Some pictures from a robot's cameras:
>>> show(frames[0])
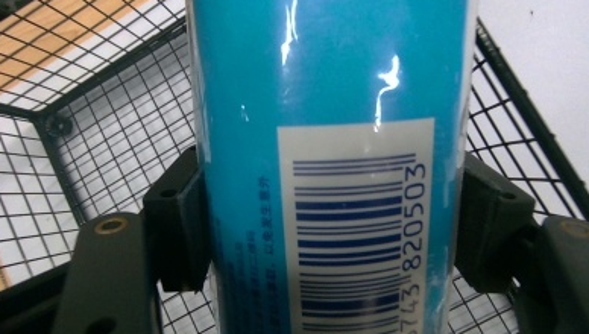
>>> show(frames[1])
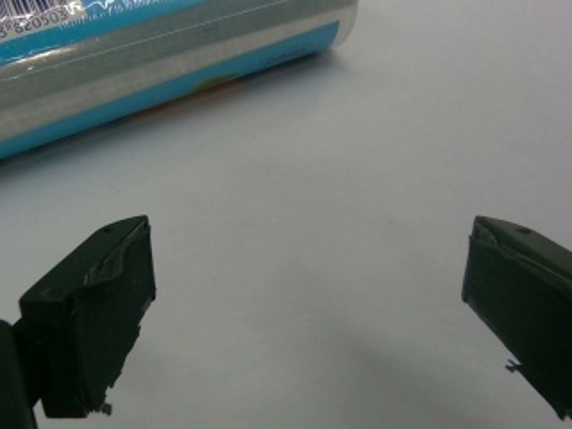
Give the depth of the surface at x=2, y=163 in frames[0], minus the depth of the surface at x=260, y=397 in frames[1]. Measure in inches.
3.7 in

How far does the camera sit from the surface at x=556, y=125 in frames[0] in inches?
6.8 in

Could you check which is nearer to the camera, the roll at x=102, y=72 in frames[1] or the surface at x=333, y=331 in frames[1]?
The surface at x=333, y=331 in frames[1]

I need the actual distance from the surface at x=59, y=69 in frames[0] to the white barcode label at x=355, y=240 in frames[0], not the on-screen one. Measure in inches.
8.3 in

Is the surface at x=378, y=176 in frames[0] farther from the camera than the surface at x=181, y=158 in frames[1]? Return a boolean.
False

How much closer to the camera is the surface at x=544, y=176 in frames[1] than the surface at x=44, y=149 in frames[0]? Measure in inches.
1.6 in

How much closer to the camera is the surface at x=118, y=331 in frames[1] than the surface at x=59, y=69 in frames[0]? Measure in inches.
4.7 in

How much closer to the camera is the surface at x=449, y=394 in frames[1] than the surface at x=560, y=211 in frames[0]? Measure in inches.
2.0 in

